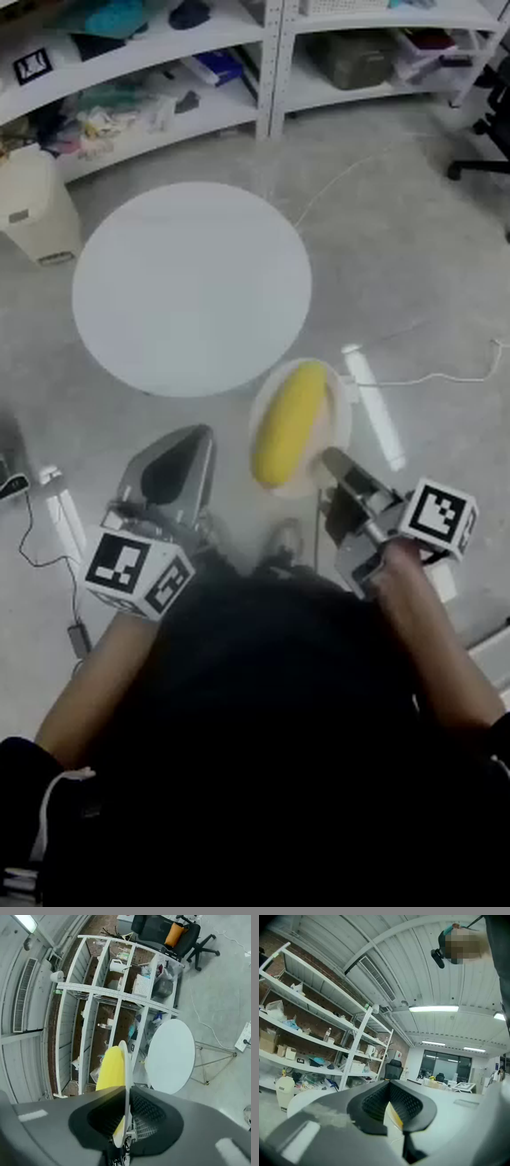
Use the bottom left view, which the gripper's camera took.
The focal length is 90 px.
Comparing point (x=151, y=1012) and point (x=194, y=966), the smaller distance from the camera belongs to point (x=194, y=966).
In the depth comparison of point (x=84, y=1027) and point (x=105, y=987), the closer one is point (x=84, y=1027).
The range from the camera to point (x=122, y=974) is 1.74 metres.
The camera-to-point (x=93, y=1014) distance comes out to 1.60 metres.
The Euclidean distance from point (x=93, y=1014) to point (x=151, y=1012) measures 1.18 metres.
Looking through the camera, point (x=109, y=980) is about 1.74 metres away.
